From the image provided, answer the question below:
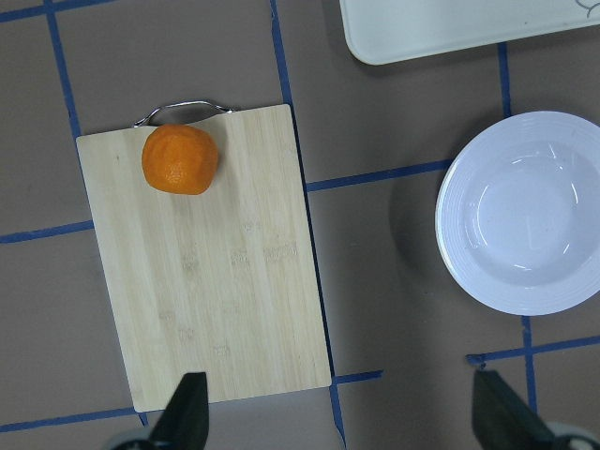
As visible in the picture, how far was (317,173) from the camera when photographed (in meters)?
0.494

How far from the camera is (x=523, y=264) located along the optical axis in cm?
50.0

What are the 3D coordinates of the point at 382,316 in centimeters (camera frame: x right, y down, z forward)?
(9.4, 11.0, 51.8)

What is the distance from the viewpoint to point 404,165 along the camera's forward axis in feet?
1.618

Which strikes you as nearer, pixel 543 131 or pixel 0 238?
pixel 543 131

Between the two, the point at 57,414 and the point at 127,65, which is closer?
the point at 127,65

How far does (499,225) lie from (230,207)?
30.8cm

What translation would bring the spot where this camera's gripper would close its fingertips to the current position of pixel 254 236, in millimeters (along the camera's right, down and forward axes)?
(-68, -44, 334)

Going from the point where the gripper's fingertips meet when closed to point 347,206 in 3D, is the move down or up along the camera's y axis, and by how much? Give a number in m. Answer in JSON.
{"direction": "up", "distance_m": 0.079}

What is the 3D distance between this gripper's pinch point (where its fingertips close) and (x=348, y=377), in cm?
39.1

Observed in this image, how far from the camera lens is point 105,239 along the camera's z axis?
496 millimetres

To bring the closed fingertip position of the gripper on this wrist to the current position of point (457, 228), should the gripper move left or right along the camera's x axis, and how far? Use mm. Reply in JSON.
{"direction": "right", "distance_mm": 158}

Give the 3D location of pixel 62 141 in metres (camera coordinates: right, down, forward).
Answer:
(-0.273, -0.094, 0.489)

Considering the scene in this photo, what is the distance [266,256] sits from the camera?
49.7 centimetres

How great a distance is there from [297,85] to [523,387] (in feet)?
1.483

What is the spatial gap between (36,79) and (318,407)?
502mm

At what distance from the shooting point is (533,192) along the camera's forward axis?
49.2 cm

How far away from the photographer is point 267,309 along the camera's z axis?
19.92 inches

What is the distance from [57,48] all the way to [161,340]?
1.146 ft

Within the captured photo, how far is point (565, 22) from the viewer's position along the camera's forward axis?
1.541 ft

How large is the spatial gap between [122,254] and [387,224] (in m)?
0.308

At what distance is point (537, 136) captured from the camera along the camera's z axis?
0.465 m

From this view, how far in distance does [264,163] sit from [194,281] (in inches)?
6.25

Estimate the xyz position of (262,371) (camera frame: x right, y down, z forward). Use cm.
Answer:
(-5.0, 17.5, 51.6)
